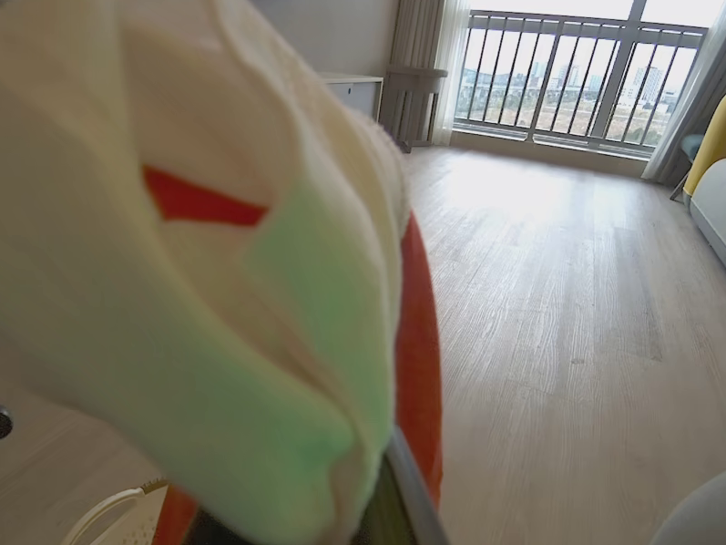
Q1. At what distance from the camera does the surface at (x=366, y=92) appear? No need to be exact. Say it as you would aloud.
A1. Two hundred fifty-five centimetres

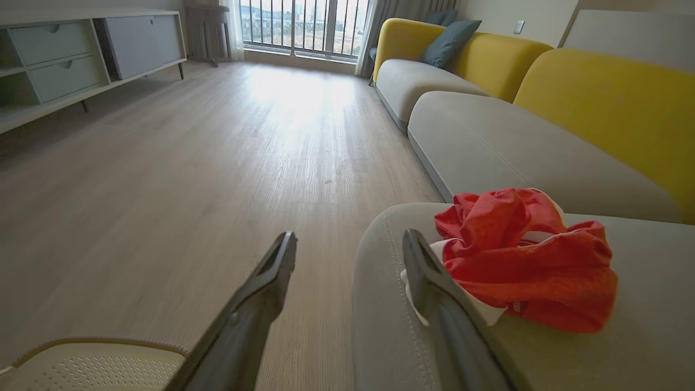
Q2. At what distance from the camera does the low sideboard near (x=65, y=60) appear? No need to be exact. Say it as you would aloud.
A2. One hundred twenty centimetres

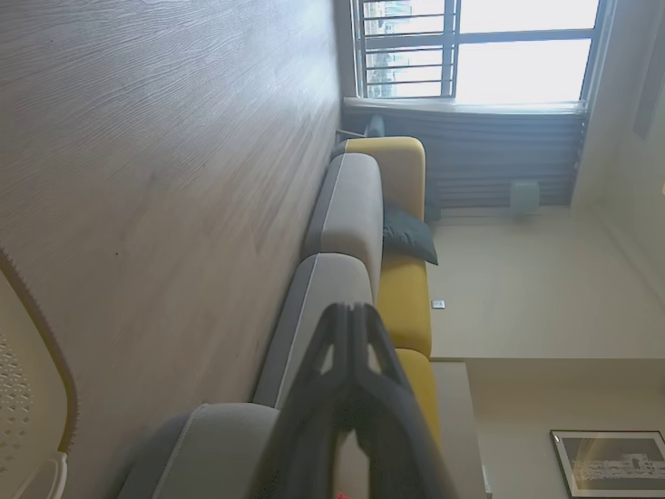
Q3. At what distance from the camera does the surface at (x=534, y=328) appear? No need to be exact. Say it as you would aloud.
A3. Two hundred ninety centimetres

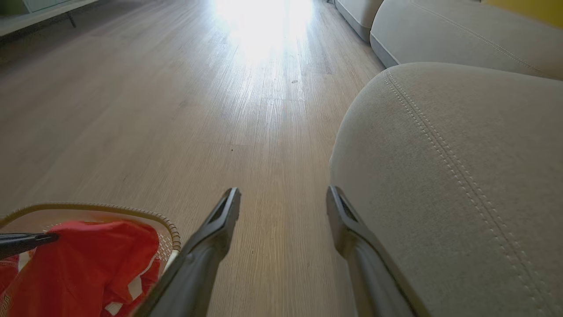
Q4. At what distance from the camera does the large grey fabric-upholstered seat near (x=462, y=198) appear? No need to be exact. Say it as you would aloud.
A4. Seventeen centimetres

